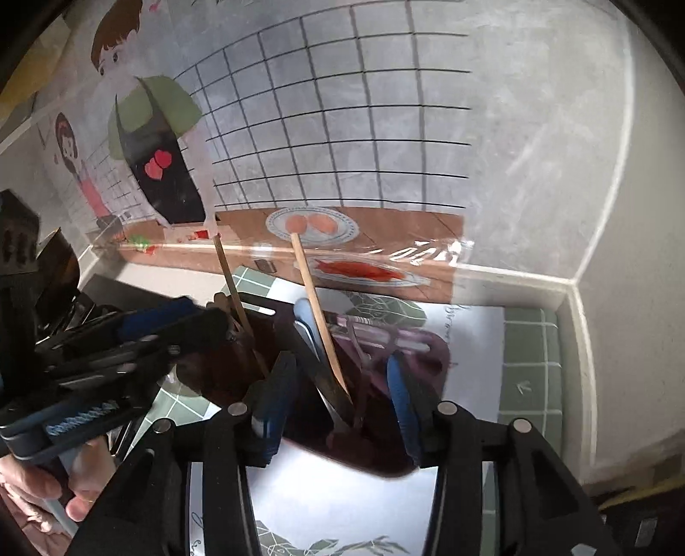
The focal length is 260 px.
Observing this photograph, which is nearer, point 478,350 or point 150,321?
point 150,321

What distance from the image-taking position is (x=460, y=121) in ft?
0.511

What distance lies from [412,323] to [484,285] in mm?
93

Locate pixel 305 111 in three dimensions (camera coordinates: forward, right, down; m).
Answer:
(0.188, -0.031, -0.155)

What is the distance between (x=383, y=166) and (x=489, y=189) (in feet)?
0.314

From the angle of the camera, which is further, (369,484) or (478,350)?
(478,350)

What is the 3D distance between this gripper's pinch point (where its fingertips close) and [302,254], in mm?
76

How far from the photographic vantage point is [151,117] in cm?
21.7

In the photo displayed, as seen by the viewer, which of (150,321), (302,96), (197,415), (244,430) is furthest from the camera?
(197,415)

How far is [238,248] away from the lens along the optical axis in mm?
363

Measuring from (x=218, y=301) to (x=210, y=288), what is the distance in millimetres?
224

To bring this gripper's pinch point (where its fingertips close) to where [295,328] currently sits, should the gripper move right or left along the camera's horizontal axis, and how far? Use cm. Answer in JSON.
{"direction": "left", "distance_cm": 3.3}

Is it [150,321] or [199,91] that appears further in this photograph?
[199,91]

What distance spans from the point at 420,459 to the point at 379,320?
0.237m

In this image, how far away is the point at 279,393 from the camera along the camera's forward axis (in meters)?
0.088

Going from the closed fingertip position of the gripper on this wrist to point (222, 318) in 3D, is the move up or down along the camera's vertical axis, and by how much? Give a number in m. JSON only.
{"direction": "up", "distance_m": 0.021}

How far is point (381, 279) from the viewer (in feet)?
0.989

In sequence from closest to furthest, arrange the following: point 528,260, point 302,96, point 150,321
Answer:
1. point 150,321
2. point 302,96
3. point 528,260

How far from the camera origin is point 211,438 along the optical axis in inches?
2.42

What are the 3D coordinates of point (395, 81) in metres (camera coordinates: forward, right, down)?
(0.148, 0.040, -0.156)

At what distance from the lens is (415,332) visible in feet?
0.548

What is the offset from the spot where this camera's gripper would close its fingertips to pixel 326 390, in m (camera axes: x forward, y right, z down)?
(0.036, -0.011, 0.030)

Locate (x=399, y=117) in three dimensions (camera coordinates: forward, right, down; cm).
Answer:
(17.1, 4.6, -13.6)

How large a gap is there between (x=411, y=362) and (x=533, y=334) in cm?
17.3

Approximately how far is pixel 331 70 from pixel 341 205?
13.6cm

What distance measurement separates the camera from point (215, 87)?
0.180 meters

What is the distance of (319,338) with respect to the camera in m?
0.177
